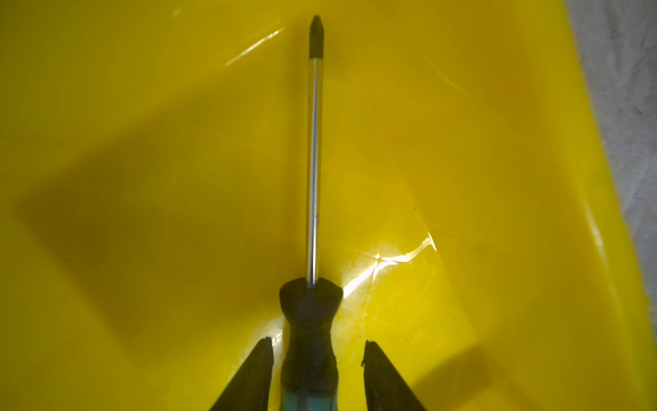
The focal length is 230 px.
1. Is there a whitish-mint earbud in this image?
nope
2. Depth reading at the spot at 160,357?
11.4 cm
